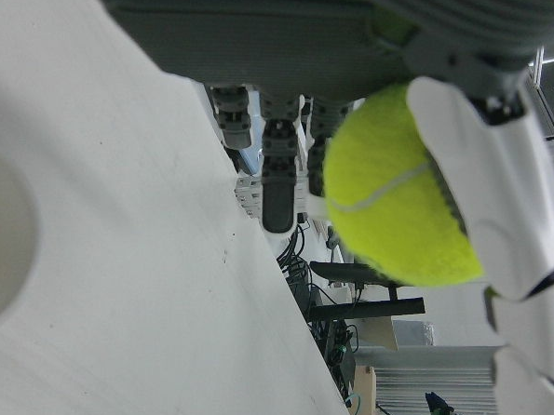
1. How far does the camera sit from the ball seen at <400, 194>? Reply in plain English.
Depth: 101 mm.
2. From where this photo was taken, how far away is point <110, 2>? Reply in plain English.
Approximately 82 mm.
